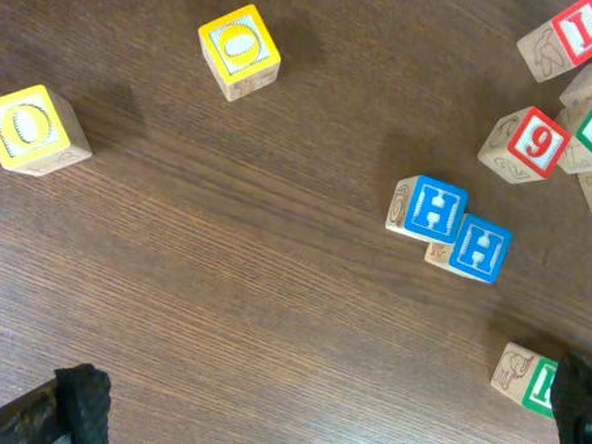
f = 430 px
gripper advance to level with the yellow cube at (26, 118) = 12.1 cm
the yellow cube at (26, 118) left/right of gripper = left
